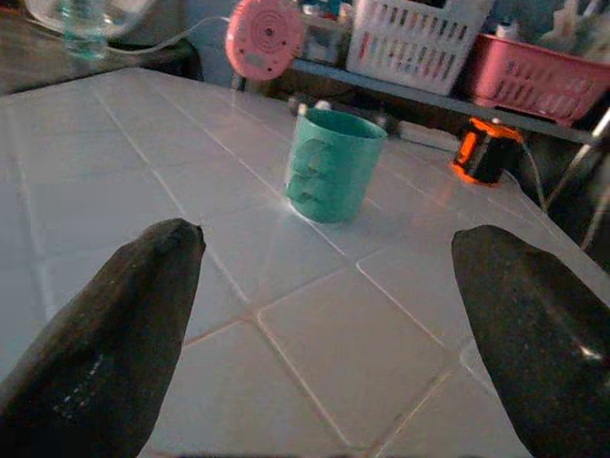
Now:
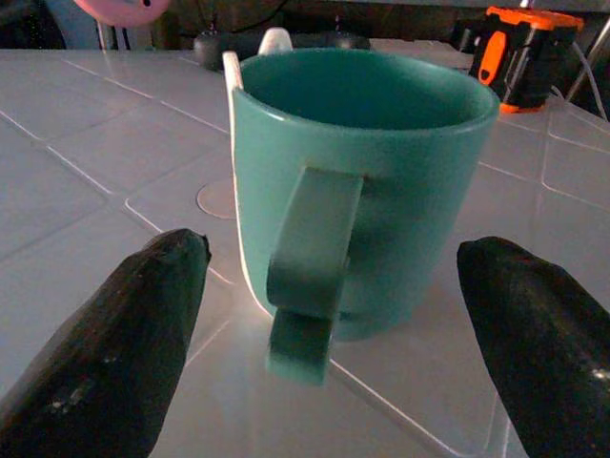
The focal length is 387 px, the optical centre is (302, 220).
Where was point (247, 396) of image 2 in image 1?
[268, 215]
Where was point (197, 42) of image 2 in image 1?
[291, 97]
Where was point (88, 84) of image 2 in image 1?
[223, 104]
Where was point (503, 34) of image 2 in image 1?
[474, 135]
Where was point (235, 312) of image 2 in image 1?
[271, 197]
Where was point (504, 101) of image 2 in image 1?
[469, 175]
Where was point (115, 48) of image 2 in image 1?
[241, 89]
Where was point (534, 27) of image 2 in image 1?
[488, 133]
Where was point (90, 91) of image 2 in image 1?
[223, 108]
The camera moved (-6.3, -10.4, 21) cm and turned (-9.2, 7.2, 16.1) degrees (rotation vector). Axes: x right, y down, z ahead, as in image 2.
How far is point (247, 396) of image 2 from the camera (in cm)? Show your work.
Same point in image 1: (268, 215)
Lens distortion: small
With the camera's turn undone = (268, 215) rotated by (9.2, -7.2, -16.1) degrees = (209, 169)
Disparity in y = 169 - 396 = -227 px
Pixels from centre = 169 - 220 = -51 px
Depth = (focal length · move down - pixels from centre · move ahead) / disparity = (387 · (-10.4) - (-51) · 21) / (-227) = (-4024.8 - (-1071)) / (-227) = -2953.8 / (-227) = 13.0 cm
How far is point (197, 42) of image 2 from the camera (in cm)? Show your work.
Same point in image 1: (291, 97)
Lens distortion: small
With the camera's turn undone = (291, 97) rotated by (9.2, -7.2, -16.1) degrees = (194, 38)
Disparity in y = 38 - 42 = -4 px, too small to triangulate
Depth ≈ 40.9 cm
